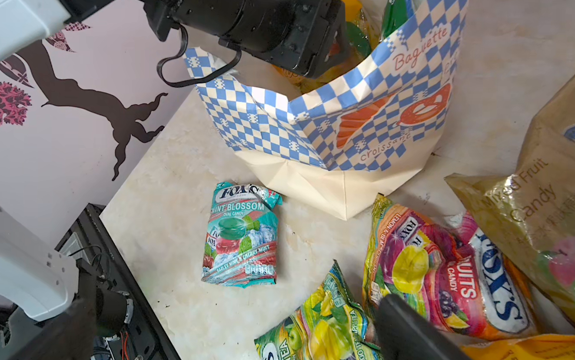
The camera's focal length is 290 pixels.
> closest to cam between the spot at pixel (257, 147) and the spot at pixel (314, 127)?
spot at pixel (314, 127)
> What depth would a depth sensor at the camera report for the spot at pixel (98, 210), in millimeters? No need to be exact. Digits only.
666
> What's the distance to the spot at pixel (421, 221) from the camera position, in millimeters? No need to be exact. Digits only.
350
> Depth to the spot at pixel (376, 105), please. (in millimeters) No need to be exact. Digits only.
244
